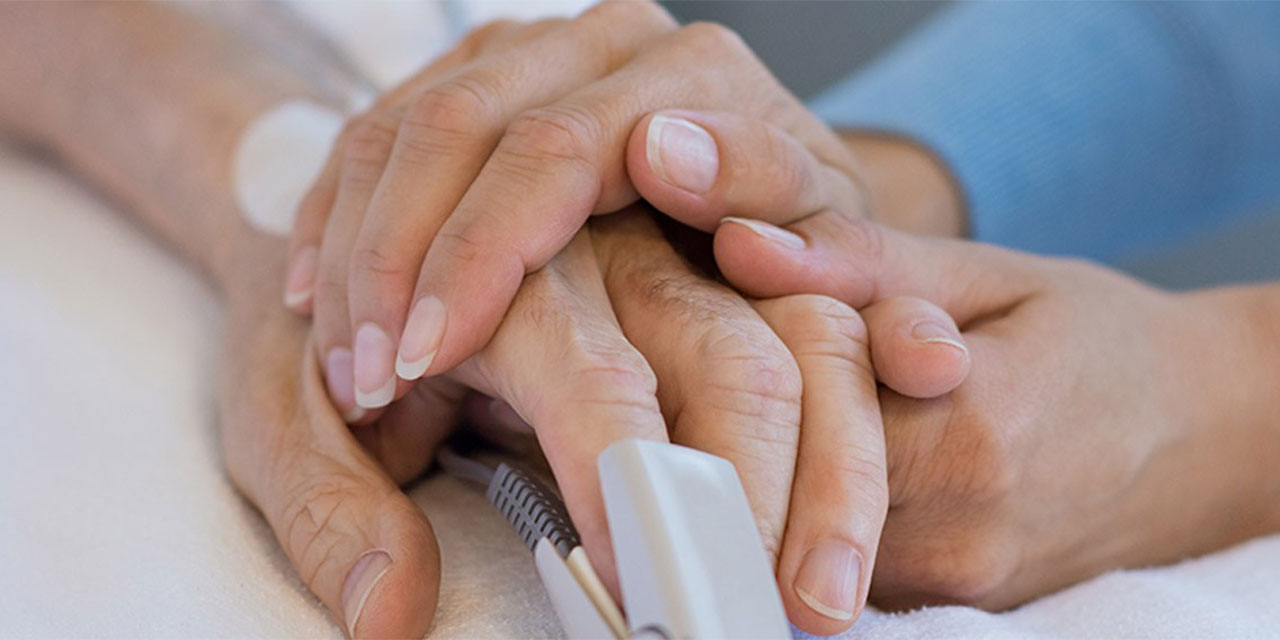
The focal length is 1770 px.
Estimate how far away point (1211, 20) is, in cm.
44.2
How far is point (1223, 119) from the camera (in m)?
0.448
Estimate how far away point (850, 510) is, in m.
0.256
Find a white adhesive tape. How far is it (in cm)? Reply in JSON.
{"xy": [282, 161], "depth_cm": 37.8}
